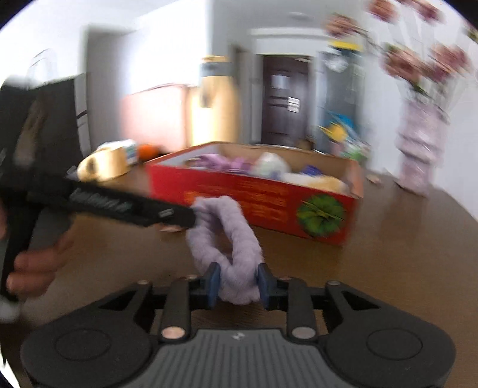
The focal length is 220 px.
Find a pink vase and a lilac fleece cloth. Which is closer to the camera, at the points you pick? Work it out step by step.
Pink vase: pixel (422, 131), depth ~ 38.4 cm
Lilac fleece cloth: pixel (214, 213), depth ~ 19.3 cm
Depths: 19.3 < 38.4
Answer: lilac fleece cloth
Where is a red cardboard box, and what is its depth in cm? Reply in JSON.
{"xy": [304, 212], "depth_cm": 25.9}
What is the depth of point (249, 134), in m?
4.564
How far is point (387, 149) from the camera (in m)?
1.291
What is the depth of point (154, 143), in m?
0.691
